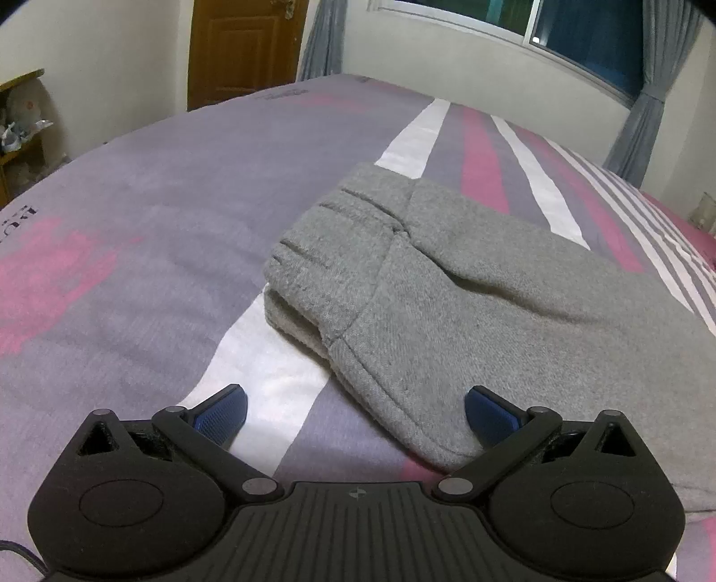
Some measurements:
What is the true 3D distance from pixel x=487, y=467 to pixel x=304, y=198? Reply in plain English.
Pixel x=304, y=198 lies at a distance from pixel x=487, y=467 of about 210 millimeters.

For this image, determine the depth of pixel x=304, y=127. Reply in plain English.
The camera is separated from pixel x=304, y=127 by 366 millimeters.

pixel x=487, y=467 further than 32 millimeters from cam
Yes

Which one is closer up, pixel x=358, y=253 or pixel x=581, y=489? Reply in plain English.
Of pixel x=358, y=253 and pixel x=581, y=489, the camera is closer to pixel x=581, y=489.

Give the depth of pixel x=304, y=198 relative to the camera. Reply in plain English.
Pixel x=304, y=198 is at a depth of 230 millimeters.

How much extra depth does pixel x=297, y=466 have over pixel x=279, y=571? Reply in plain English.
Pixel x=297, y=466 is more remote from the camera than pixel x=279, y=571 by 72 millimeters.

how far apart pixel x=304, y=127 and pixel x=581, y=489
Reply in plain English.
Pixel x=304, y=127 and pixel x=581, y=489 sit about 422 millimeters from each other.

